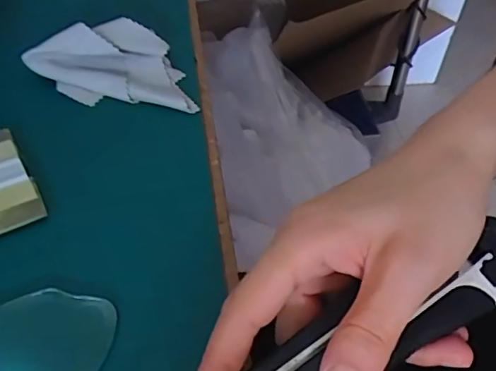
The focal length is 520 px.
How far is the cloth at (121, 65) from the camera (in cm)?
32.6
